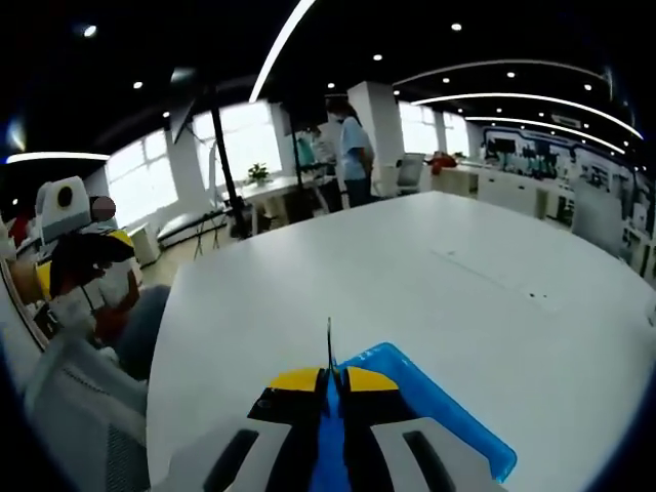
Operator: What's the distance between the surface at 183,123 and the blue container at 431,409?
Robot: 99.4 centimetres
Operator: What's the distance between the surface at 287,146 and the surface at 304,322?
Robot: 453.0 centimetres
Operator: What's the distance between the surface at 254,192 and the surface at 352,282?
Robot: 201.1 centimetres
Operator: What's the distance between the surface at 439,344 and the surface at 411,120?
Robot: 570.2 centimetres
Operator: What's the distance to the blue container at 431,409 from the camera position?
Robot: 13.2 centimetres
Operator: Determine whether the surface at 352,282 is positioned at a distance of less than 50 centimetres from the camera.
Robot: Yes
